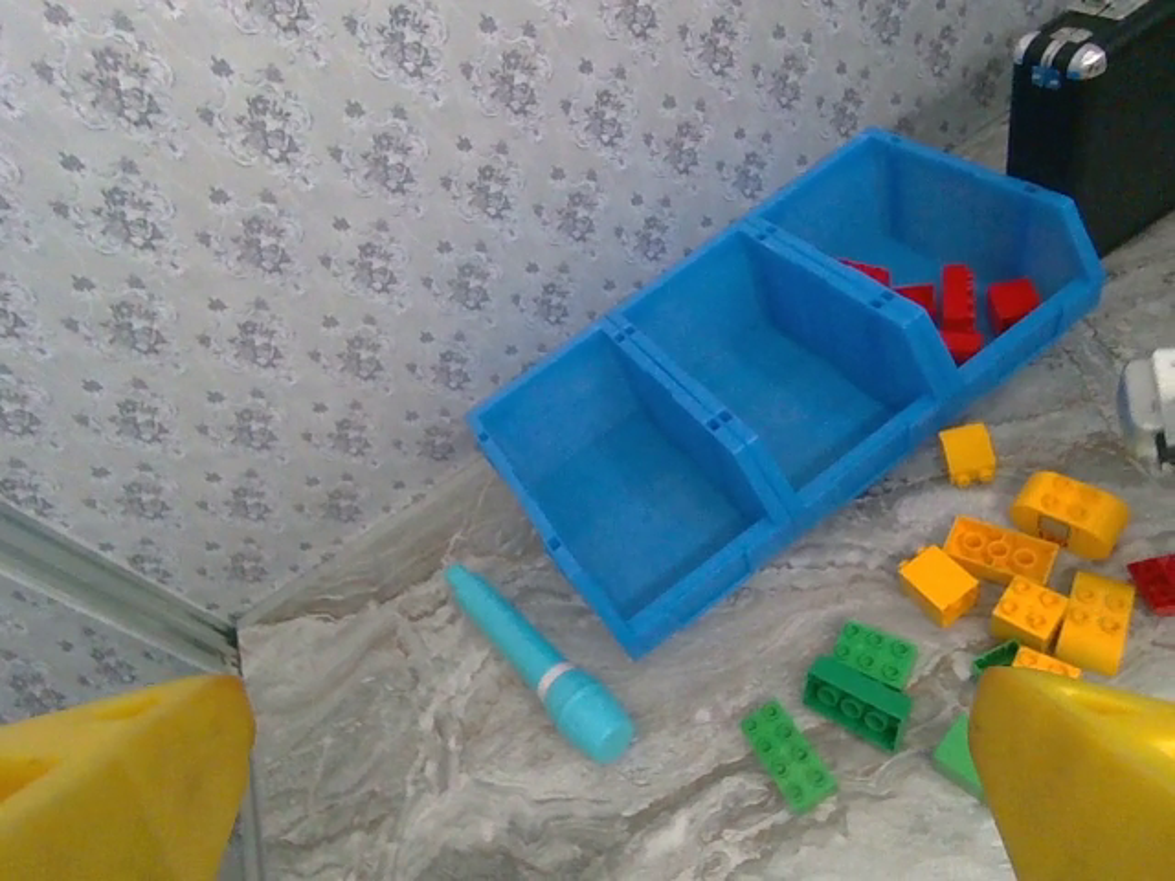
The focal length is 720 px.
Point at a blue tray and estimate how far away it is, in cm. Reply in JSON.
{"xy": [634, 430], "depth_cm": 68.8}
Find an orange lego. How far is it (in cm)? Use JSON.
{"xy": [1058, 509], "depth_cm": 46.8}
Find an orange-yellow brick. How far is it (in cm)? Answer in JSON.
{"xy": [937, 582], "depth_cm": 47.6}
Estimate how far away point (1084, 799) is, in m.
0.072
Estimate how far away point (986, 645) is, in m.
0.470
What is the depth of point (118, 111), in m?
0.464
